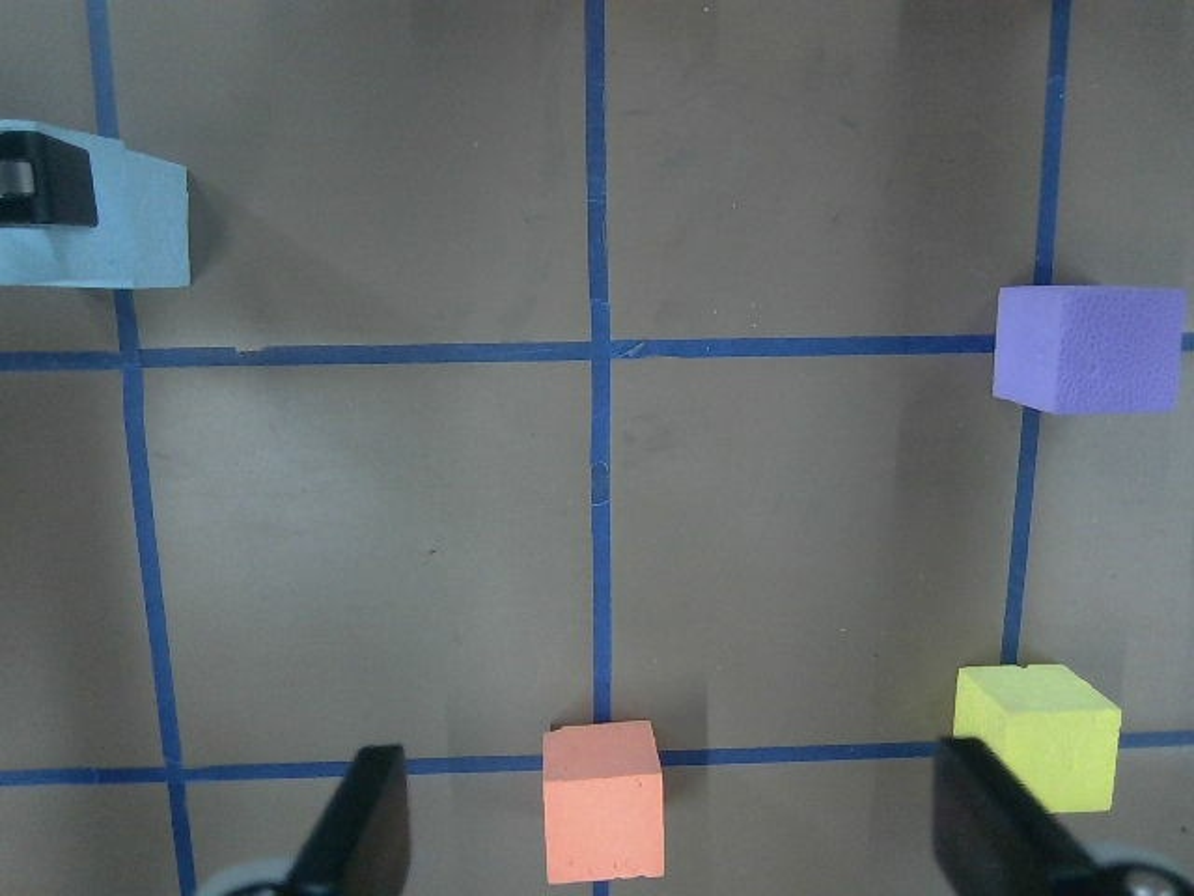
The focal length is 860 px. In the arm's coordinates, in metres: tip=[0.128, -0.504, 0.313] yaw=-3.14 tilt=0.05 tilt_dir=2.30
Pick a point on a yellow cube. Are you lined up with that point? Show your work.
Yellow cube: at (1041, 719)
Where the gripper would land: (606, 481)
Offset right in the picture ≈ 0.222 m
Offset up in the picture ≈ -0.120 m
Picture right, in the arm's axes = (cos(yaw), sin(yaw)) = (cos(-3.14), sin(-3.14)) = (-1.000, -0.002)
Picture up, in the arm's axes = (-sin(yaw), cos(yaw)) = (0.002, -1.000)
Move = offset right × picture right + offset up × picture up = 0.222 × (-1.000, -0.002) + (-0.120) × (0.002, -1.000) = (-0.222, 0.120) m
New position = tip + move = (0.128, -0.504) + (-0.222, 0.120) = (-0.094, -0.384) m
Distance to move = √((-0.222)² + 0.120²) = 0.252 m
Lined up (within 0.02 m)? 0.252 ≥ 0.02, so no
